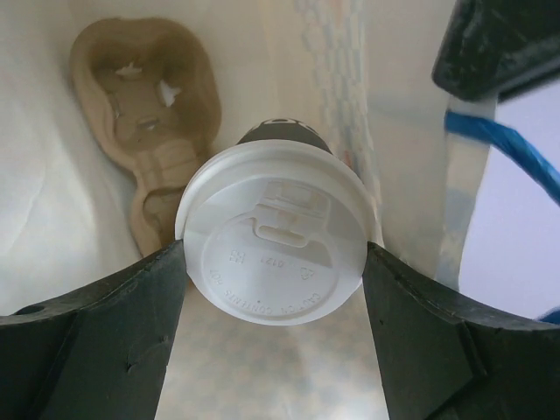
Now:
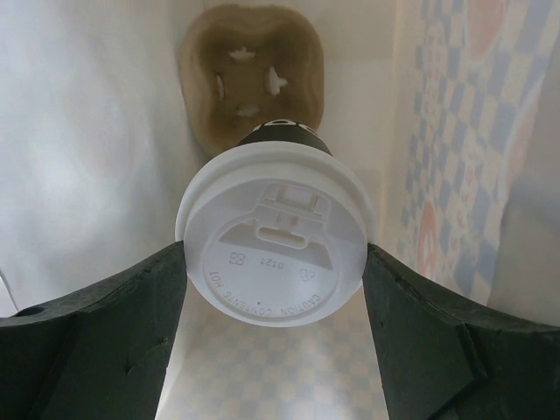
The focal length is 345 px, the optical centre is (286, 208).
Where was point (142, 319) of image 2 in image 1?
on the gripper
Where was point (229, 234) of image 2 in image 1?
moved
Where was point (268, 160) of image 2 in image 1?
moved
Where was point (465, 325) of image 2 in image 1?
on the gripper
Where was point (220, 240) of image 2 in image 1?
moved
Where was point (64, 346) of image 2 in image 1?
on the gripper
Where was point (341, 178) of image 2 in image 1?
moved
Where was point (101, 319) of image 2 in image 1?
on the gripper
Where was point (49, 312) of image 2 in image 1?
on the gripper
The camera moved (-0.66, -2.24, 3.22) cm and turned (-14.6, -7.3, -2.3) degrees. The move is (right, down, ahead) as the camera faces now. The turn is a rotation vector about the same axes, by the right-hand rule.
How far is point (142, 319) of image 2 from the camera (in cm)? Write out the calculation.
Same point in image 1: it moves with the camera, so can't triangulate
Estimated depth ≈ 10.1 cm
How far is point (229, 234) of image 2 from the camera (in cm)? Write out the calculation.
Same point in image 1: it moved, so can't triangulate
Estimated depth ≈ 13.8 cm
